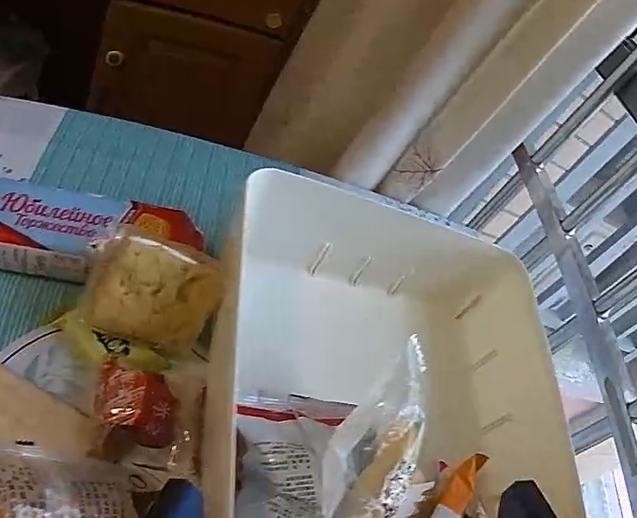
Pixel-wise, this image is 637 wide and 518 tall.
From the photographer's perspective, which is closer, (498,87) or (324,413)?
(324,413)

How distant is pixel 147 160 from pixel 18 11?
1085mm

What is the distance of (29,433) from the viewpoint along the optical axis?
25.7 centimetres

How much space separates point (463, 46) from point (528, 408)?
303mm

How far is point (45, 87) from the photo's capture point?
1199mm

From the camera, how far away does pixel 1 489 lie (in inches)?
7.30

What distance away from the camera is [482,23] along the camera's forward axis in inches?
15.70

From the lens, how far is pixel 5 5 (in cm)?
109.2

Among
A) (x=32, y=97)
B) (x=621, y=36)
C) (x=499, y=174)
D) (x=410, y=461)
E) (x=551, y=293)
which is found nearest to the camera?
(x=410, y=461)

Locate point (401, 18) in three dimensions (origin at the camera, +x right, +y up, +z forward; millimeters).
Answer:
(74, 228, 459)

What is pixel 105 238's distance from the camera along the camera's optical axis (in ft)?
1.079

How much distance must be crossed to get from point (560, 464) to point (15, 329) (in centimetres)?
38.5

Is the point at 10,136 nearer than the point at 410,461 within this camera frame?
No

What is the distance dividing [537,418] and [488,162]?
25.9 cm

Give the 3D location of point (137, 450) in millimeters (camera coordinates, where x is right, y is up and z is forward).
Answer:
(-110, -110, 290)

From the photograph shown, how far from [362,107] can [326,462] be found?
37.0cm

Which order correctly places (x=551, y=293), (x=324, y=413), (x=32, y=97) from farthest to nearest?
(x=32, y=97), (x=551, y=293), (x=324, y=413)

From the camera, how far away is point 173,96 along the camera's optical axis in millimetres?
1008

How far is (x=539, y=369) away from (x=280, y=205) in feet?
0.756

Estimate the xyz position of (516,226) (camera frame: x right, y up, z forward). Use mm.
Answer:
(258, 49, 667)

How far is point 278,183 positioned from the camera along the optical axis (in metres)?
0.368

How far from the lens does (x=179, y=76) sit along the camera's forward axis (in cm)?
97.8

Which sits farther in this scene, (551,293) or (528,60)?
(551,293)
